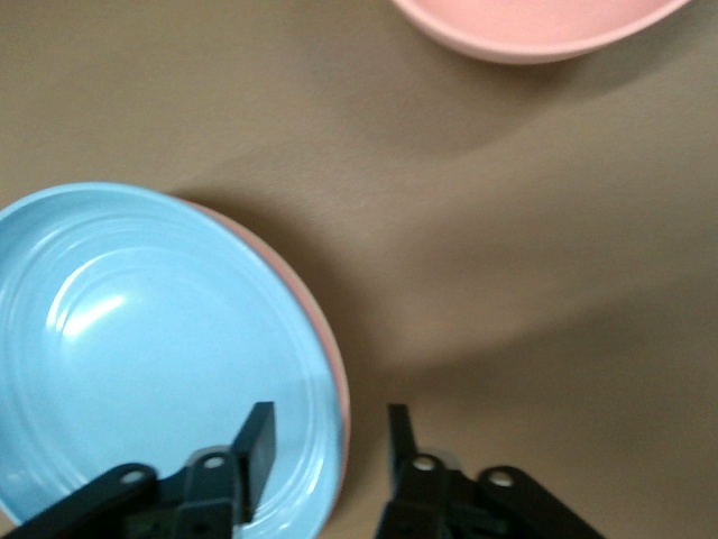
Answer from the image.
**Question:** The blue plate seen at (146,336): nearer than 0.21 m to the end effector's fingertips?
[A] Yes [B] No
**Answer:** A

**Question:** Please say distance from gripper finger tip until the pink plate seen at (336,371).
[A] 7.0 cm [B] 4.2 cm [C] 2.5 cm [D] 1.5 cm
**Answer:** C

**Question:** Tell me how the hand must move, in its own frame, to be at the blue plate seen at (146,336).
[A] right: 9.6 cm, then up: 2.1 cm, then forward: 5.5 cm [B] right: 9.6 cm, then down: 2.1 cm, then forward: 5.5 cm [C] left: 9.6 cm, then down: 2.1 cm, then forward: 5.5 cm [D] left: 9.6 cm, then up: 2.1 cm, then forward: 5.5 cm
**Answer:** D

